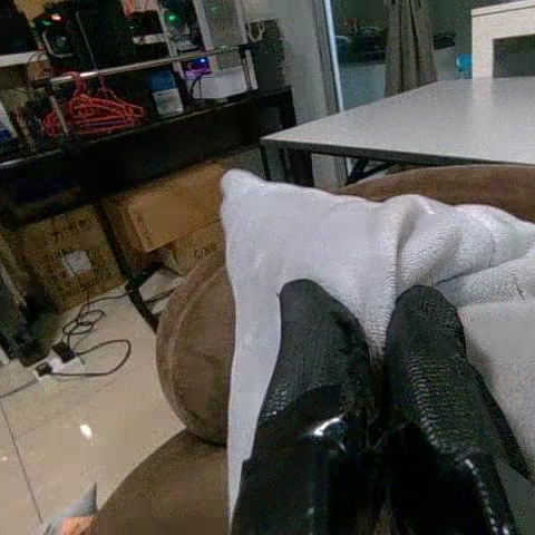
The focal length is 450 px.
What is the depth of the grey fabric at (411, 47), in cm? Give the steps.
Physical size ~ 16.1 cm
Edges: (387, 47), (433, 47)
Size in the image = 433 - 387 = 46 px
Distance = focal length * physical size / size in the image = 450 * 16.1 / 46 = 157.5 cm
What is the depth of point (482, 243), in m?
0.112
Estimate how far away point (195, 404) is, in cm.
62.8
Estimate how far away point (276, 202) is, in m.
0.153
